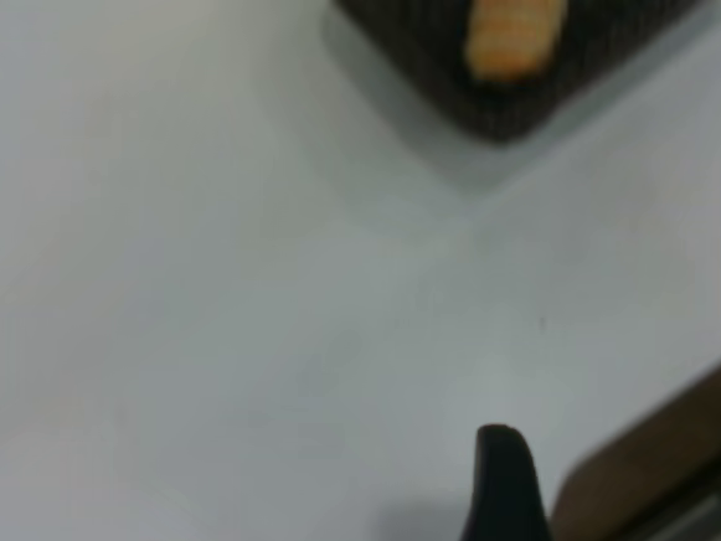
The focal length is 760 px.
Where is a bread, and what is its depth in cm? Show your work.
Position in the image: (514, 39)
Endpoints: (467, 40), (557, 40)
Apparent size = 557 - 467 = 90 px
Actual size: about 5.5 cm
Distance from the camera = focal length * actual size / apparent size = 760 * 5.5 / 90 = 46.4 cm
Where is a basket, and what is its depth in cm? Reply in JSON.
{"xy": [501, 113], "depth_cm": 46.0}
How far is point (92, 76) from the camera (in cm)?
57.5
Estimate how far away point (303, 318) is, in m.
0.525
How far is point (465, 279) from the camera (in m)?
0.519
